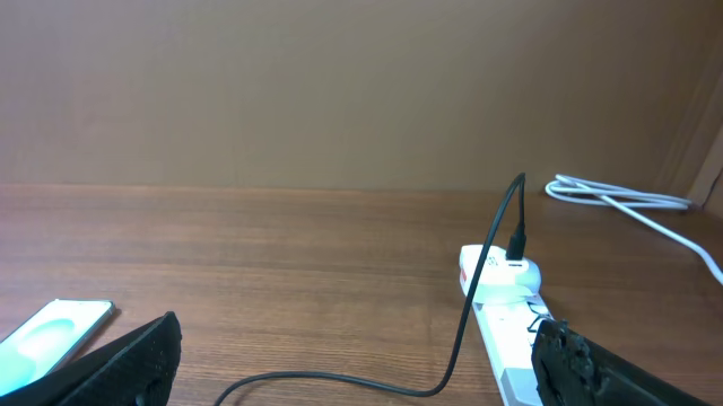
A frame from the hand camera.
> Gripper needs to go left or right to reach the phone?
Left.
> As seen by the hand camera, should the hand move up or down to line up on the phone?
Down.
> How far forward until the jaws are level with the phone? (Unit: centimetres)
17.1 cm.
